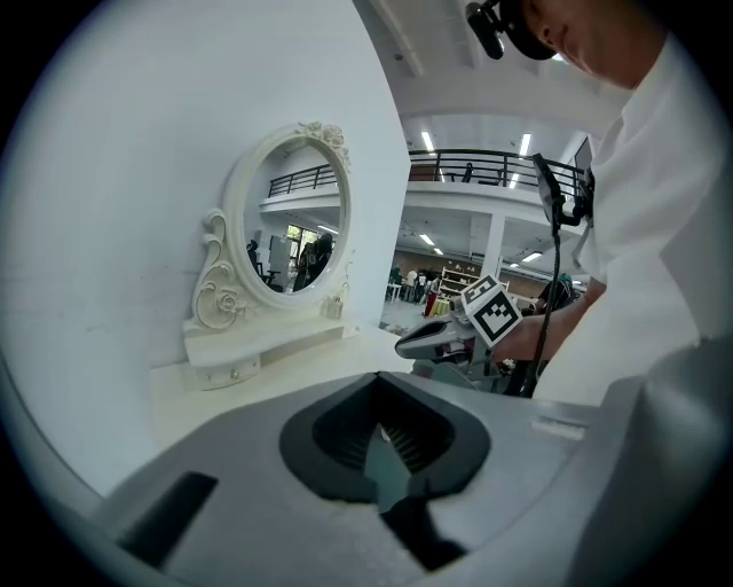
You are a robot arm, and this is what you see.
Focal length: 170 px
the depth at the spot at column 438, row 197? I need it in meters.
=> The spot at column 438, row 197 sits about 3.008 m away.
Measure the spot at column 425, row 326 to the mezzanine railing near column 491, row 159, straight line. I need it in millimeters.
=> Straight line: 4378 mm.
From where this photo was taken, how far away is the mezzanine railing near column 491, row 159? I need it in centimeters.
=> I'd estimate 260.8 cm.
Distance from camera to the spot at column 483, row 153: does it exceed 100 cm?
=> yes
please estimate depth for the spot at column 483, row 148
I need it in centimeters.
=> That's 258.5 cm.
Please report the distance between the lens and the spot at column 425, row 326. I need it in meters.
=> Estimated at 0.288 m.
